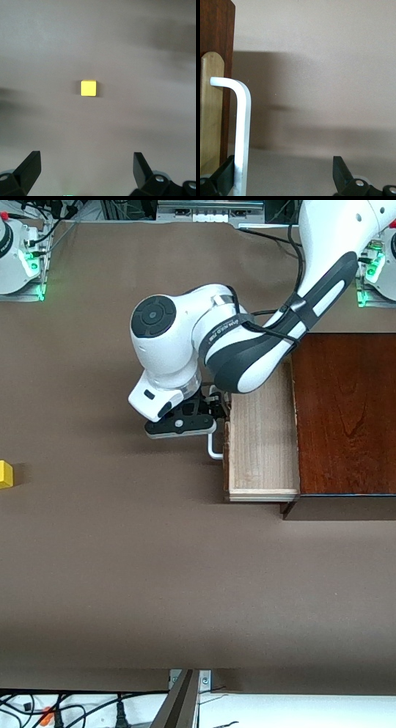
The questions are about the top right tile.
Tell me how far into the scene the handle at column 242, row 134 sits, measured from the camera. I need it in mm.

Roughly 129 mm from the viewpoint.

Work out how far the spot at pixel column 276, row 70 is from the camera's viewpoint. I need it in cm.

27.3 cm from the camera.

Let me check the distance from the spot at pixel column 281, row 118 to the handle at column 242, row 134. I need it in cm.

It's about 14.8 cm.

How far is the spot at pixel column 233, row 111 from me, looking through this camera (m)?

0.283 m, roughly.

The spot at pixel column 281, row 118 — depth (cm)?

The camera is 27.6 cm from the spot at pixel column 281, row 118.

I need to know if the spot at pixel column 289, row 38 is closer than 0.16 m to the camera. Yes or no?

No.

